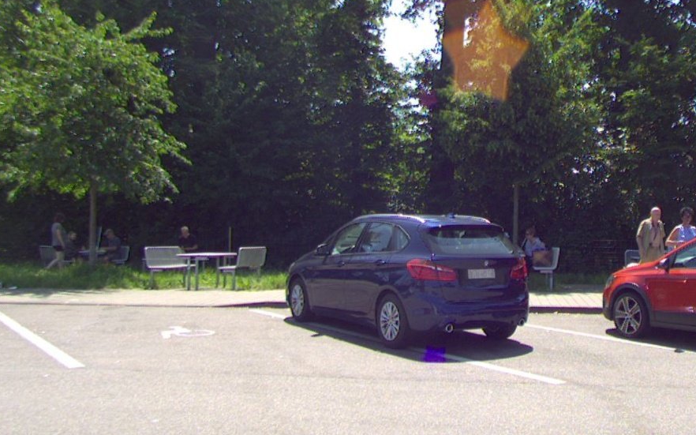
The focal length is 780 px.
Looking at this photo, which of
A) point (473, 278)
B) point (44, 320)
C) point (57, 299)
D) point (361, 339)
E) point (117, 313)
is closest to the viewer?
point (473, 278)

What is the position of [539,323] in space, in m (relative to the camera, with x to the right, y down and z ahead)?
(2.79, 1.48, 11.17)

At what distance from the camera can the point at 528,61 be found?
1776cm

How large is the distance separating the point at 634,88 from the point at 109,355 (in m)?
22.4

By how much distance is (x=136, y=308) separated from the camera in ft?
44.0

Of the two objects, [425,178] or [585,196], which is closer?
[585,196]

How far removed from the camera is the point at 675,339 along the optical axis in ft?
31.3

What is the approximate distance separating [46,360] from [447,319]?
168 inches

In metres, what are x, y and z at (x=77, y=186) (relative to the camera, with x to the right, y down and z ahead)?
(-6.77, -0.75, 20.60)

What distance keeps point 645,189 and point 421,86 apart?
8759 millimetres

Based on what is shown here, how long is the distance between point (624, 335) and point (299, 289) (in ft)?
15.3

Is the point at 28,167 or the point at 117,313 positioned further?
the point at 28,167

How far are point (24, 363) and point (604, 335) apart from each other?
685 cm

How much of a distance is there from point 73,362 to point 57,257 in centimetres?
1440

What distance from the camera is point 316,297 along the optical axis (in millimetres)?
11019

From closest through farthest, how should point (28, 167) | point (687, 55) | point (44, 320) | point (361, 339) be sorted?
point (361, 339), point (44, 320), point (28, 167), point (687, 55)

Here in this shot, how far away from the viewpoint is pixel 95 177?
58.2ft

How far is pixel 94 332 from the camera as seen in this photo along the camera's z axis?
34.8 ft

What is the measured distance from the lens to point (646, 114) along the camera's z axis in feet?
77.4

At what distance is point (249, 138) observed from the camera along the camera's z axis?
102ft

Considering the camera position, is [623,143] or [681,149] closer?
[681,149]

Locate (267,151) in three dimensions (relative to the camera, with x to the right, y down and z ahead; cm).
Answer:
(-271, -221, 2745)

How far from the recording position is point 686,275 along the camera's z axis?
925 cm
